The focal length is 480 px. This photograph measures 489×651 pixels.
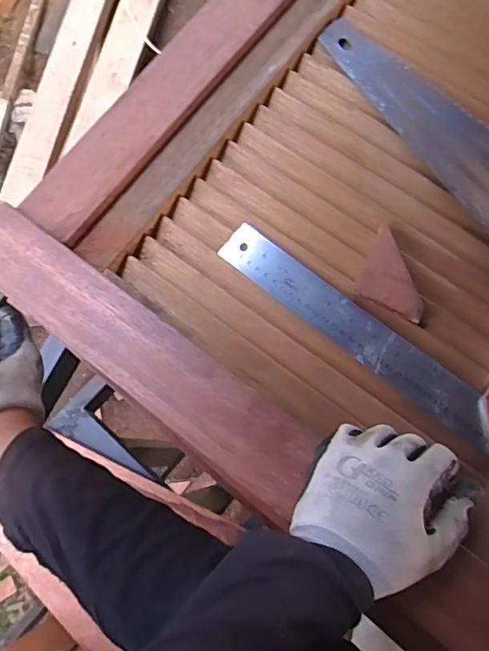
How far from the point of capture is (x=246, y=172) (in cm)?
47.9

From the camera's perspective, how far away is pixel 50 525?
388mm

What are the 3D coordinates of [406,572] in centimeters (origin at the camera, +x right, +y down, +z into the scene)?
(10.5, 16.0, 30.1)

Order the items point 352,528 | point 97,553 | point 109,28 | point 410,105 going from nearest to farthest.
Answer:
point 352,528
point 97,553
point 410,105
point 109,28

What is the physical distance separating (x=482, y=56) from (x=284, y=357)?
377mm

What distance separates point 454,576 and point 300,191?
35.5 cm

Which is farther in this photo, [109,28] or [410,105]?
[109,28]

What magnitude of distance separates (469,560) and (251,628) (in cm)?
17.2

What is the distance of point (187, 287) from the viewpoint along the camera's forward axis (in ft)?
1.50

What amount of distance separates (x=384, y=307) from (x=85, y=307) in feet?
0.85

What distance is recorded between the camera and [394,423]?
1.295 ft

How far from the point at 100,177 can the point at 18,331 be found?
6.30 inches

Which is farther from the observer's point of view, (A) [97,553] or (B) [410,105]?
(B) [410,105]

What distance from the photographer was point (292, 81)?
497 millimetres

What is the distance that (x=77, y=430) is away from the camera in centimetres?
88.1

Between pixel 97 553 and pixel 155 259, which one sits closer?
pixel 97 553

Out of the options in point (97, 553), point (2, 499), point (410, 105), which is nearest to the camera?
point (97, 553)

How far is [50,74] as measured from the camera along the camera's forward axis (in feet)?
7.24

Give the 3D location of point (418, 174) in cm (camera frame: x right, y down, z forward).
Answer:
(16.6, -14.3, 44.3)

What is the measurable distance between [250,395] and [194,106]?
0.960ft

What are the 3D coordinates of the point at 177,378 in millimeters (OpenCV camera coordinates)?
(-54, 44, 405)

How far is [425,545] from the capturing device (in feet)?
0.99

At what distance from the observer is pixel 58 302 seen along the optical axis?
0.44m
